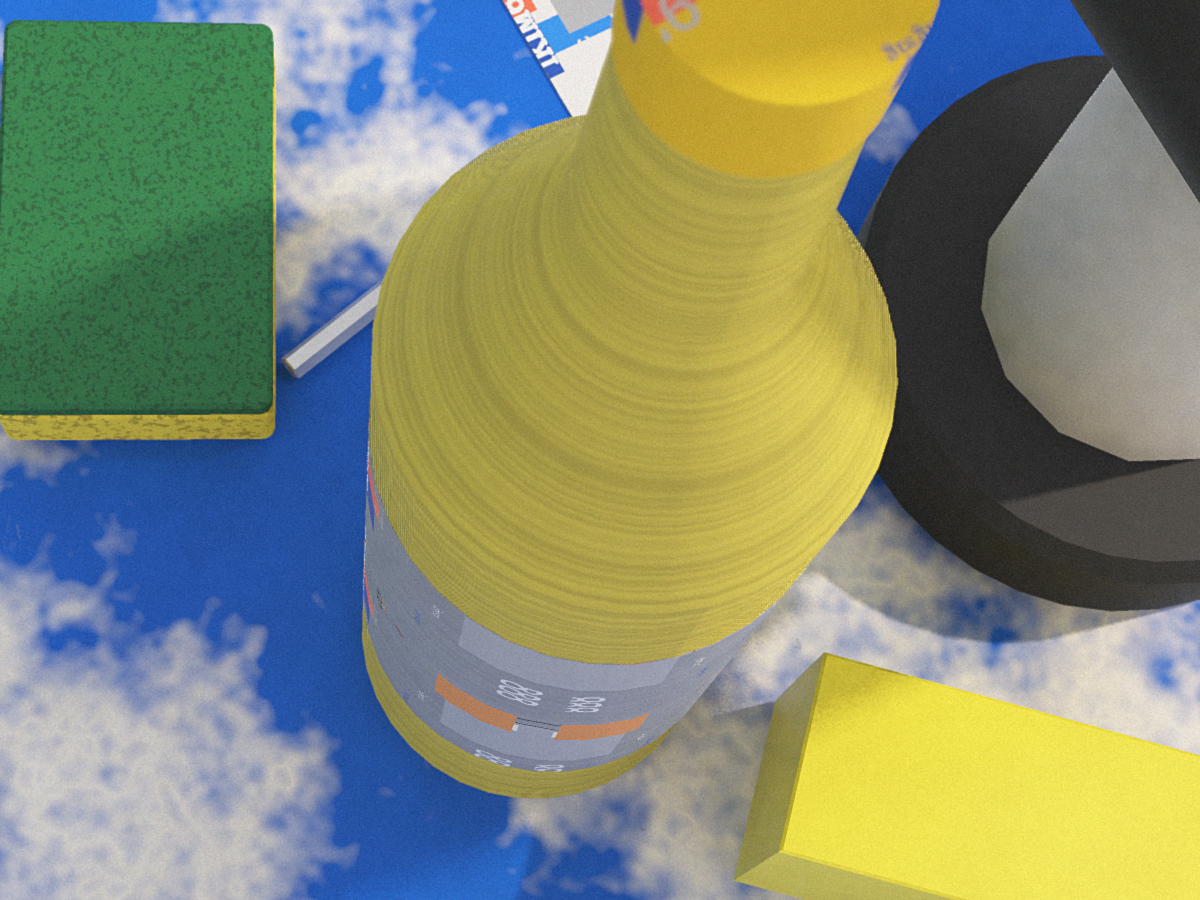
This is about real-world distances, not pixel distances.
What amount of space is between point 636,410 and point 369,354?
242 millimetres

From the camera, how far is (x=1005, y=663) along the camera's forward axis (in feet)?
1.674

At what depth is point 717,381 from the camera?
0.277 meters

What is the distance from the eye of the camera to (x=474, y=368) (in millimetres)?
294

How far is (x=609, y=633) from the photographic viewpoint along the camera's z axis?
0.326m

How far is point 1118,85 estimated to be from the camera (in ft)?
1.359

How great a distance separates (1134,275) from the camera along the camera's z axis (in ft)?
1.386

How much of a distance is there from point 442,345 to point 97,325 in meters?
0.204

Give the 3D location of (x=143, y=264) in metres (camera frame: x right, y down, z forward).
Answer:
(-0.099, -0.040, 0.489)

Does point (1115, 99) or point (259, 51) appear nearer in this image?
point (1115, 99)

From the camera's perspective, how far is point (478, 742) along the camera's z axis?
17.17 inches

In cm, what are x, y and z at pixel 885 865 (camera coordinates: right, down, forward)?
(5.6, 8.1, 43.9)

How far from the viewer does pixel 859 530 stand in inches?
20.29

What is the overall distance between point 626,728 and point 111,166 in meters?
0.179

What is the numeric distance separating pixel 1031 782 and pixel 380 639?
132 mm

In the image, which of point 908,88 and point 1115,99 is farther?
point 908,88

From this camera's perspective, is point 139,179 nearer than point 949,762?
No
